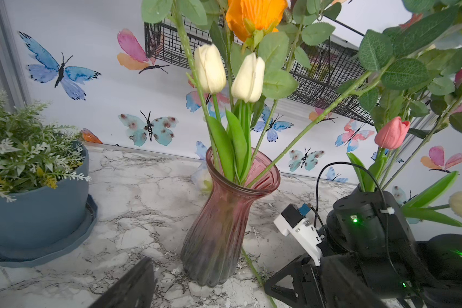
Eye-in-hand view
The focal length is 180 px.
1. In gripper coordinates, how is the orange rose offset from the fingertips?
2.1 cm to the right, 13.8 cm up and 20.0 cm forward.
